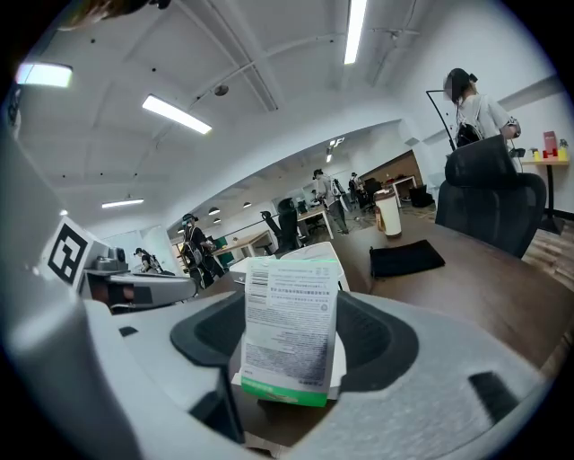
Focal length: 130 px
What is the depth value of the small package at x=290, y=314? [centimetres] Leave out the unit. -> 8
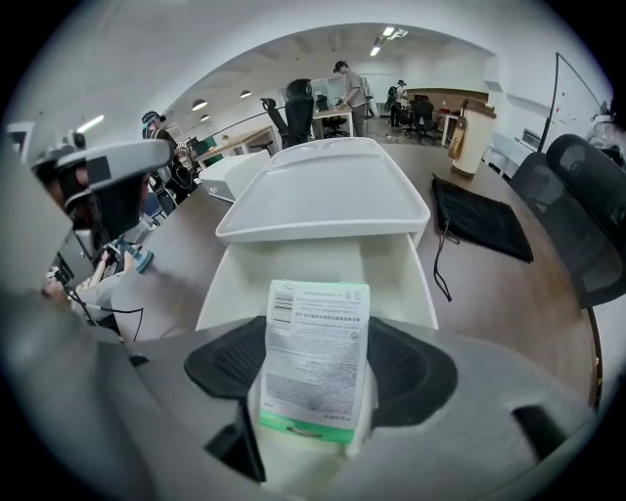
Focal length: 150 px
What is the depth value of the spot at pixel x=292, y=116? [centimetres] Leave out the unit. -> 102
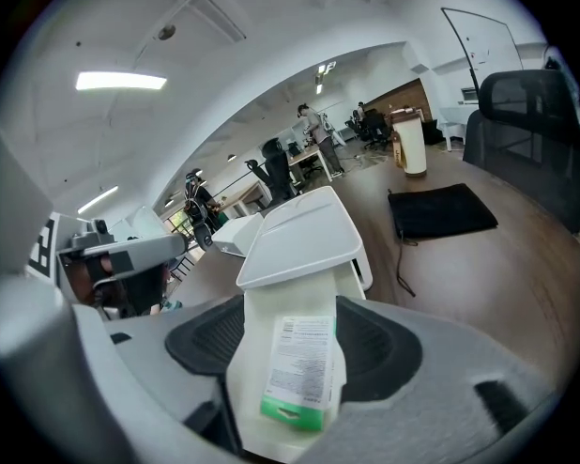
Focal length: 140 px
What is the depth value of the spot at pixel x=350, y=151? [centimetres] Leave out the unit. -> 391
